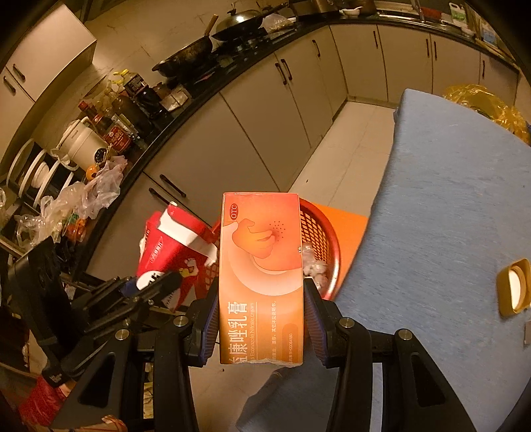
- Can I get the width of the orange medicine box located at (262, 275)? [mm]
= 45
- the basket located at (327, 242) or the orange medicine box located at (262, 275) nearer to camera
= orange medicine box
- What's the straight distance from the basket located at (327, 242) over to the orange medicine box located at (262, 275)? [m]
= 0.163
